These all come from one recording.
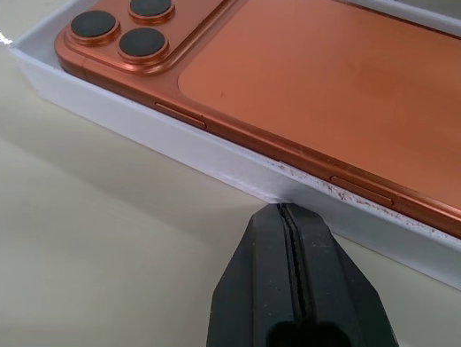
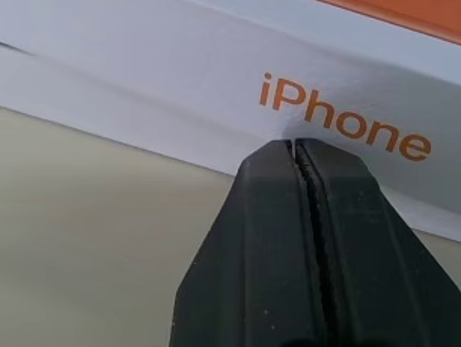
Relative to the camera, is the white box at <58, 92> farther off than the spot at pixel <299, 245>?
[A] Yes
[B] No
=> [A]
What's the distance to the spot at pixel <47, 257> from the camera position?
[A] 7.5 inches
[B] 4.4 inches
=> [B]
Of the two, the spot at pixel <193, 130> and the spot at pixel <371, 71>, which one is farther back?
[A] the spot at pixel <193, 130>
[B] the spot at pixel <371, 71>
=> [A]
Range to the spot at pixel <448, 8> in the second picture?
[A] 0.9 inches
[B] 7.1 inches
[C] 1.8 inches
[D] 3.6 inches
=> [D]
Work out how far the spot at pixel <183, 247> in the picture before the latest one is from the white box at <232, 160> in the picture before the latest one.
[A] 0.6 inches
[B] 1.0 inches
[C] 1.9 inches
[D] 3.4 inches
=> [B]
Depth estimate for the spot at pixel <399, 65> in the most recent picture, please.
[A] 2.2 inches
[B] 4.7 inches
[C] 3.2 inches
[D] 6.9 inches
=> [C]
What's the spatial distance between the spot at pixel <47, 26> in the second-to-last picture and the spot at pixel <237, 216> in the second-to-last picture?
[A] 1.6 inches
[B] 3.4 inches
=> [B]
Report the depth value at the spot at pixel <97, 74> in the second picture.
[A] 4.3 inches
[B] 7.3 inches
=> [A]
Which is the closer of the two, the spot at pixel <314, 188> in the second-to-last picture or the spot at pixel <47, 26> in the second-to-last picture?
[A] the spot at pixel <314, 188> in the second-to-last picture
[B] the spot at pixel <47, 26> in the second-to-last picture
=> [A]
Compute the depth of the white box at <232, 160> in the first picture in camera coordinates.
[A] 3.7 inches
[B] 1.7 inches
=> [A]
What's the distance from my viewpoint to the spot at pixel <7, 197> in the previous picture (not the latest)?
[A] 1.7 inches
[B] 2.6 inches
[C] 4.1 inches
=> [C]
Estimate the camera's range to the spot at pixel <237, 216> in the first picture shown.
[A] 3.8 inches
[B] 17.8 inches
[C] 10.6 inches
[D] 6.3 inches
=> [A]
